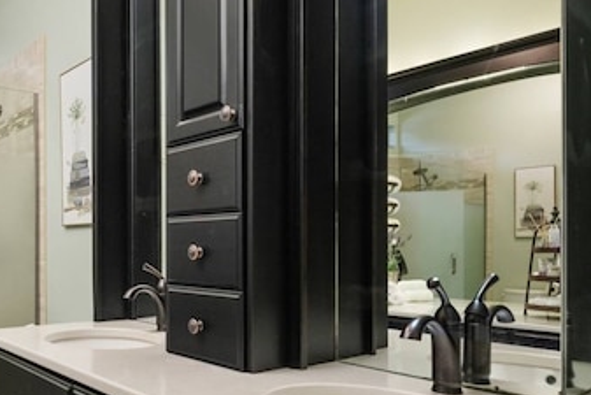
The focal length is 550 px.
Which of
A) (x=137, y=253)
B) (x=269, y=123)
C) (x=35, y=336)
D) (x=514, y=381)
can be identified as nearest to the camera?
(x=514, y=381)

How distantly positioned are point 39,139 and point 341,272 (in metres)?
1.98

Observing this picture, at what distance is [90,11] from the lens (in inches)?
89.4

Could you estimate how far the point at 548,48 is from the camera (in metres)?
1.15

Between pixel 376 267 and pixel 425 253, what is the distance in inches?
5.0

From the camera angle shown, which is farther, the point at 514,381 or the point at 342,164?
the point at 342,164

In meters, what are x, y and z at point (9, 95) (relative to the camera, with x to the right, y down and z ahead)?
(-1.49, -0.53, 2.72)

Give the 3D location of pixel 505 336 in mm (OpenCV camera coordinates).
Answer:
(405, 277, 1152)

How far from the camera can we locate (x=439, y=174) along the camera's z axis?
4.32 ft

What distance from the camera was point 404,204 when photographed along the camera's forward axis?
1.37 metres

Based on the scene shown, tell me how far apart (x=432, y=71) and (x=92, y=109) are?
137 cm

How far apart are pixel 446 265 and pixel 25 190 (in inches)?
88.0

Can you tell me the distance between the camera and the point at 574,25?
1070mm

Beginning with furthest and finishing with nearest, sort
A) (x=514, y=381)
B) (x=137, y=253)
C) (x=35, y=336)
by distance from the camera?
(x=137, y=253) > (x=35, y=336) > (x=514, y=381)

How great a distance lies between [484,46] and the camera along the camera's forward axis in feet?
4.17

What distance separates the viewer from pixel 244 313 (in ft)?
3.94

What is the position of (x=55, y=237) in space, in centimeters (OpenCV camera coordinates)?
(-117, 19, 254)

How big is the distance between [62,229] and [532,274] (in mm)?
2058

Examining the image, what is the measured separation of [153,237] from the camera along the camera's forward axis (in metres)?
2.03

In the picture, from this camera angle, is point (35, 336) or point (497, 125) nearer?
point (497, 125)

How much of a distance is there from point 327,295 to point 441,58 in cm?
59

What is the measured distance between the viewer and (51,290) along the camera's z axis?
2552mm
